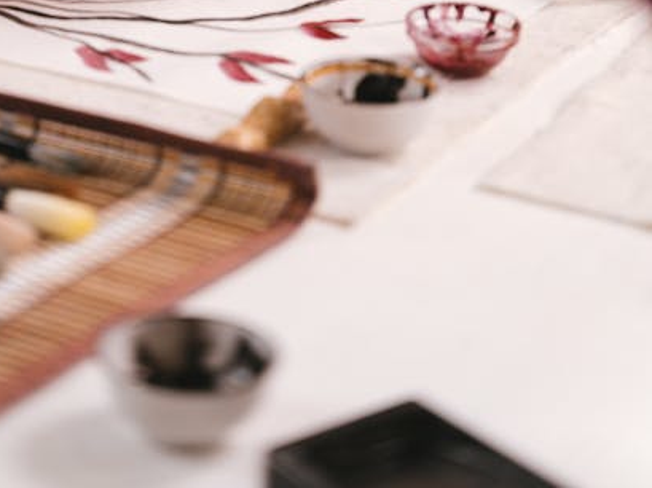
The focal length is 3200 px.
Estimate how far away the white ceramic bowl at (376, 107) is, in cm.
184.8
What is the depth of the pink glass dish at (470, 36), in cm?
197.5
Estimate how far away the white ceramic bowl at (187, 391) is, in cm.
158.9
